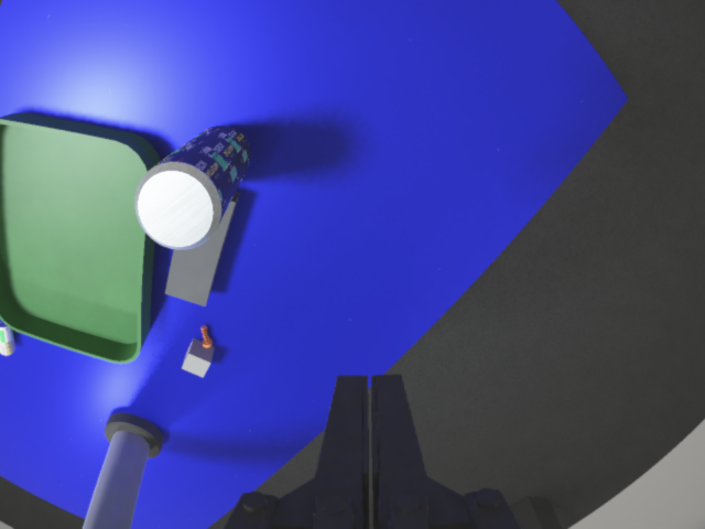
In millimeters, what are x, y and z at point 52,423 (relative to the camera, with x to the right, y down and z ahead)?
(-482, 254, 462)

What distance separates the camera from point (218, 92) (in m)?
0.290

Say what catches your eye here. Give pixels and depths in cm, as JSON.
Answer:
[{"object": "battery", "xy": [3, 337], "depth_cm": 35.0}, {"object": "bolt", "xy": [206, 338], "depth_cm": 39.8}, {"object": "tray", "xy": [65, 233], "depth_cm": 32.4}, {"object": "block", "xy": [198, 263], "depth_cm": 33.5}, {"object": "can", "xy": [192, 189], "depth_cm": 19.6}]

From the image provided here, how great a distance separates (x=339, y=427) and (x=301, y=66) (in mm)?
285

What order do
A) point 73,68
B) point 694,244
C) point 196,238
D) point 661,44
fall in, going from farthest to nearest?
point 694,244
point 661,44
point 73,68
point 196,238

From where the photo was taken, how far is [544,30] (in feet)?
0.938

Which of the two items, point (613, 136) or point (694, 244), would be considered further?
point (694, 244)

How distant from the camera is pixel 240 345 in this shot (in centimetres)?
41.7

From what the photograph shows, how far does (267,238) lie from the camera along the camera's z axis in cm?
36.0

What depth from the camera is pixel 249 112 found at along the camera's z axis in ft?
0.992

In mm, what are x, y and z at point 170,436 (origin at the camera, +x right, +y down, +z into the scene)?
(-265, 249, 487)

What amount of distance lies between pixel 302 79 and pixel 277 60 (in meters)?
0.027

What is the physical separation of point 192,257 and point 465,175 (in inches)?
10.31

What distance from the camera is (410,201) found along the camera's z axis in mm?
358

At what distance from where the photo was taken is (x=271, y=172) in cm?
33.0

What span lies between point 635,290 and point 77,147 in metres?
1.926

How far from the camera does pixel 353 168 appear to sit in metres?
0.336

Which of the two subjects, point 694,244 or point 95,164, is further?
point 694,244
